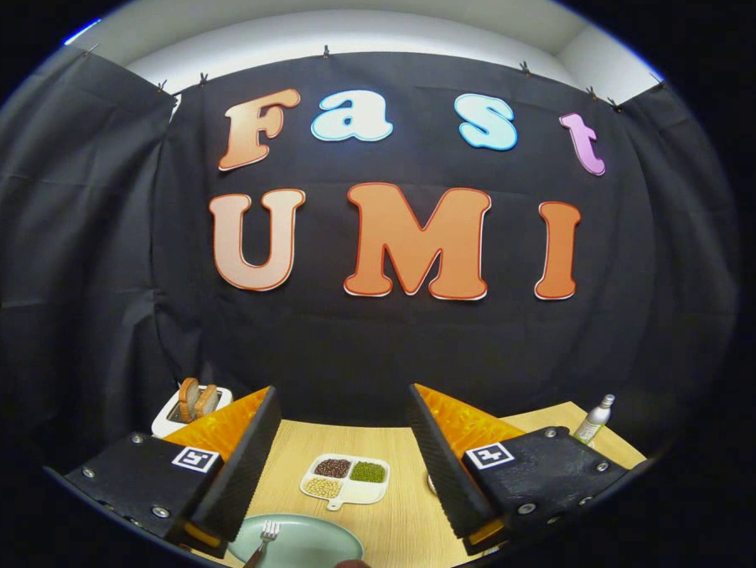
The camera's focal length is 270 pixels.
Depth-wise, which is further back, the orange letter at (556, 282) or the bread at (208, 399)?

orange letter

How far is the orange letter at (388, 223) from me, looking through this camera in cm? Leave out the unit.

63.5

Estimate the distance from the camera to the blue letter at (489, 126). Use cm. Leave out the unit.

57.2

